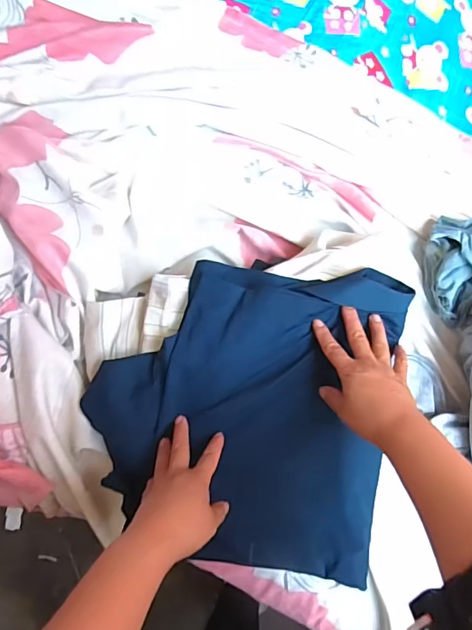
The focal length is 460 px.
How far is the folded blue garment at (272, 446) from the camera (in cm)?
52.0
